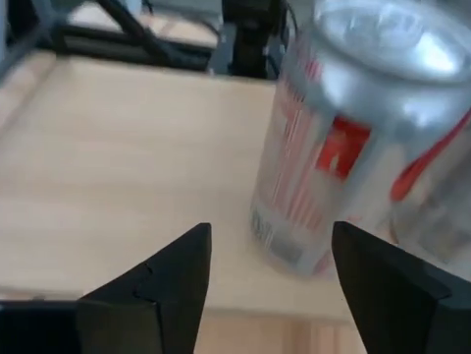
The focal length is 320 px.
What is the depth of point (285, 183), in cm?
13.9
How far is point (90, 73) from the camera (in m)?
0.259
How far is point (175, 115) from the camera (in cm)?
24.2
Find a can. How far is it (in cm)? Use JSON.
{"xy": [384, 60], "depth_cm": 9.8}
